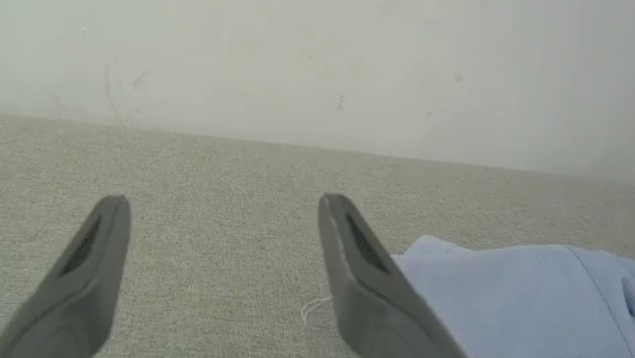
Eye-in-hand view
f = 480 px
Looking at this photo, is the garment at (529, 320) farther from the camera than the spot at (20, 40)? Format: JSON
Answer: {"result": false}
Give me the range from the camera to the spot at (11, 176). (in mm) Roughly is fine. Format: JSON
Answer: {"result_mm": 297}
What is the direct line distance between the spot at (618, 23) and the spot at (28, 337)? (in mm) Roughly is fine. Format: JSON
Answer: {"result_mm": 644}
What's the z-distance of the spot at (538, 217) from the camera? (in mm) Roughly is fine. Format: JSON
Answer: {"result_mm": 393}
The spot at (369, 56) farther than the spot at (28, 337) by? (in mm) Roughly is fine. Format: JSON
Answer: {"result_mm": 478}
Depth estimate for the spot at (303, 107), please. (in mm) Roughly is fine. Format: JSON
Answer: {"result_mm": 565}
Checking: how far is the spot at (618, 23) from my camera right now? (in mm) Roughly is fine. Format: JSON
Answer: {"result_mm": 560}
